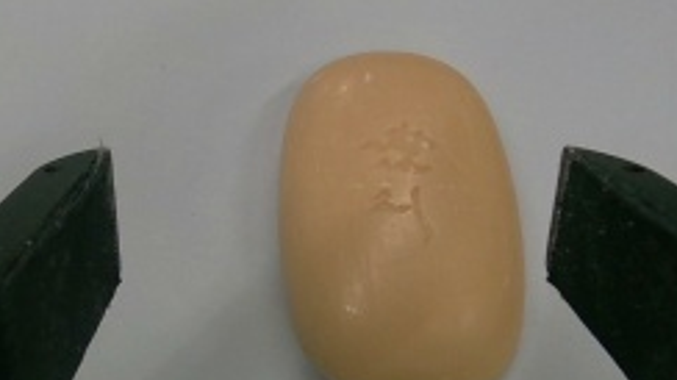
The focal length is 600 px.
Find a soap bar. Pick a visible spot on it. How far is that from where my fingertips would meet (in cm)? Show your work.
Where the fingertips would meet: at (320, 190), depth ≈ 11.4 cm
Soap bar: at (398, 212), depth ≈ 13.9 cm
Ahead = object depth - fingertip depth = 13.9 - 11.4 = 2.5 cm
Right of the fingertips ≈ 2.0 cm
Down from the fingertips ≈ 0.7 cm
Straight-line distance = √(ahead² + right² + down²) = √(2.5² + 2.0² + 0.7²) = 3.3 cm
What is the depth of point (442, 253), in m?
0.134
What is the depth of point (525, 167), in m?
0.172
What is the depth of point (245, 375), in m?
0.145
